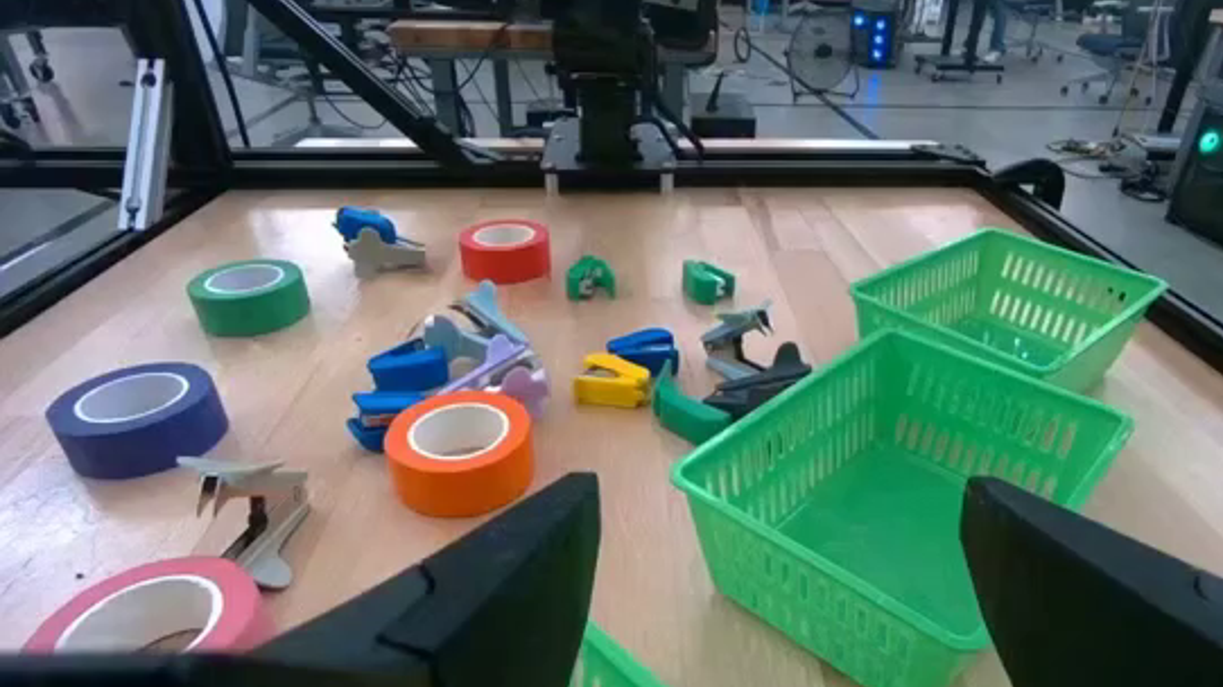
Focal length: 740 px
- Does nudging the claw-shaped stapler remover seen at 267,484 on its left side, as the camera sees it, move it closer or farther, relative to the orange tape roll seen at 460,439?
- closer
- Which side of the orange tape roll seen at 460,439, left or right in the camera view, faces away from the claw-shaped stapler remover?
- right
